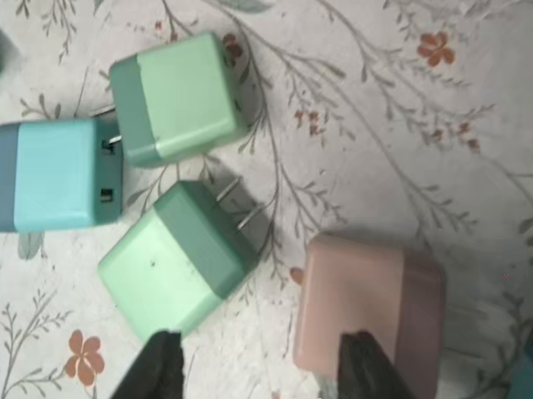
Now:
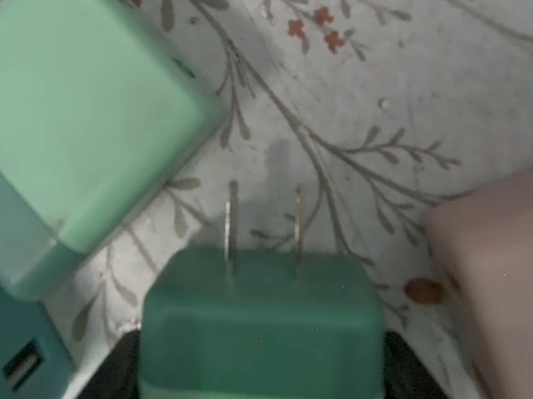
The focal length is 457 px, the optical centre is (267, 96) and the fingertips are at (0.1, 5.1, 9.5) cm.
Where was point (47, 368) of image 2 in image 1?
[112, 205]
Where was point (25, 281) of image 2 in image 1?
[132, 155]
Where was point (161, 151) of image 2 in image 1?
[209, 135]
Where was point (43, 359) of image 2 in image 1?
[112, 200]
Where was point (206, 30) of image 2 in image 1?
[257, 93]
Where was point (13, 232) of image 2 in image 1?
[138, 134]
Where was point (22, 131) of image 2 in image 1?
[161, 96]
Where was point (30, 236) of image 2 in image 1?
[144, 139]
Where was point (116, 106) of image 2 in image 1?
[201, 106]
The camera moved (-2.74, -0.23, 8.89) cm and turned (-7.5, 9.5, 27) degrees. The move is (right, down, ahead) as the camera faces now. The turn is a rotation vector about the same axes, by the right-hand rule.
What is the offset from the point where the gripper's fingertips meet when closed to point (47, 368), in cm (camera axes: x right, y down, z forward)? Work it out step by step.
Same point in image 1: (112, 205)
Lens distortion: small
Without the rotation = (112, 205) rotated by (7.5, -9.5, -27) degrees = (88, 227)
Parallax in y = 227 - 368 = -141 px
Pixels from centre = 227 - 96 = 131 px
Depth = (focal length · move down - pixels from centre · move ahead) / parallax = (457 · (-0.23) - 131 · 8.89) / (-141) = (-105.11 - 1164.59) / (-141) = -1269.7 / (-141) = 9.0 cm
Right of the camera ≈ -4.3 cm
Down from the camera ≈ 5.0 cm
From the fingertips = (right, down, depth) - fingertips = (-4.3, 5.0, 9.0) - (0.1, 5.1, 9.5) = (-4.4, -0.1, -0.5) cm
Between the fingers? maybe
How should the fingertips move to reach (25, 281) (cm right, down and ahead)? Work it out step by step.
Same point in image 1: (132, 155)
Lens distortion: small
Without the rotation = (132, 155) rotated by (7.5, -9.5, -27) degrees = (81, 174)
Parallax in y = 174 - 281 = -107 px
Pixels from centre = 174 - 96 = 78 px
Depth = (focal length · move down - pixels from centre · move ahead) / parallax = (457 · (-0.23) - 78 · 8.89) / (-107) = (-105.11 - 693.42) / (-107) = -798.53 / (-107) = 7.5 cm
Right of the camera ≈ -3.9 cm
Down from the camera ≈ 2.8 cm
From the fingertips = (right, down, depth) - fingertips = (-3.9, 2.8, 7.5) - (0.1, 5.1, 9.5) = (-4.0, -2.3, -2.0) cm
Between the fingers? no
